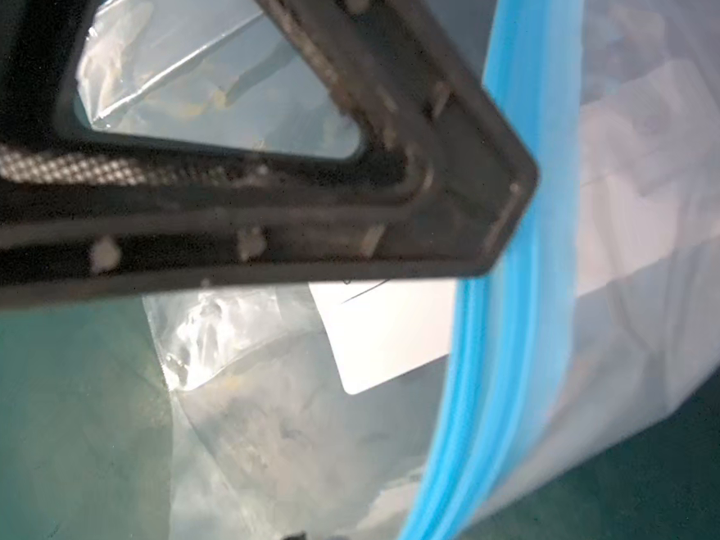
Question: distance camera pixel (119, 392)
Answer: 215 millimeters

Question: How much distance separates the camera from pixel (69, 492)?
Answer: 214 millimeters

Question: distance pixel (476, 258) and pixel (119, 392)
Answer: 185 millimeters

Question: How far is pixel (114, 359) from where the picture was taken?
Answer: 217 millimeters

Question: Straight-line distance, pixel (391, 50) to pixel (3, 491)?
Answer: 250 millimeters

